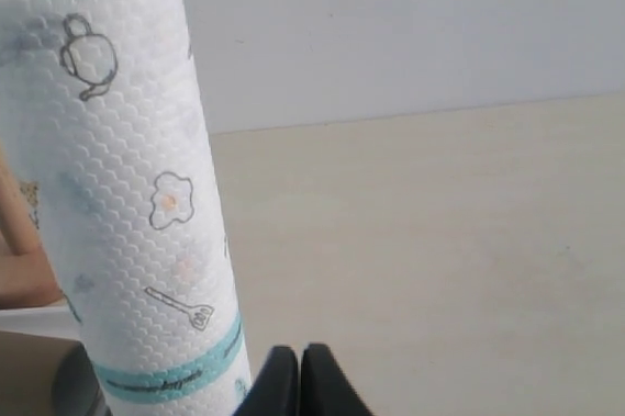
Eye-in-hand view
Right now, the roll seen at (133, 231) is 0.123 m from the gripper tips.
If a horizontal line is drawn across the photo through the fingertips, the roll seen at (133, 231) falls above it.
